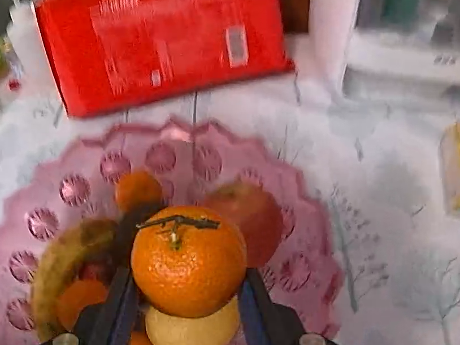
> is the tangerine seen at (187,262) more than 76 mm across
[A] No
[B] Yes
A
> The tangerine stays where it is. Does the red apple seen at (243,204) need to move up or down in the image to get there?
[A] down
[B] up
A
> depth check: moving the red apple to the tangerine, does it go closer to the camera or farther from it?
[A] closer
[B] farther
A
